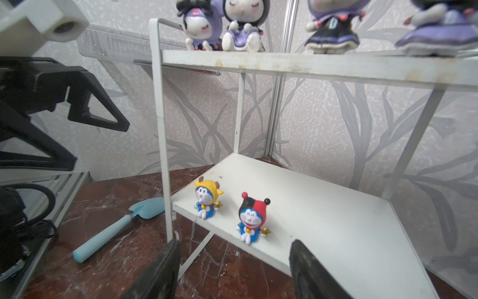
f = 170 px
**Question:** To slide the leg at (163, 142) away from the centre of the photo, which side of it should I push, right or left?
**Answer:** right

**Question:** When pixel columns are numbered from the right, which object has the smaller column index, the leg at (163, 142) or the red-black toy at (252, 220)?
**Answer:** the red-black toy

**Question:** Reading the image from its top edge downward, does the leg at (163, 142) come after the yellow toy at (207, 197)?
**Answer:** no

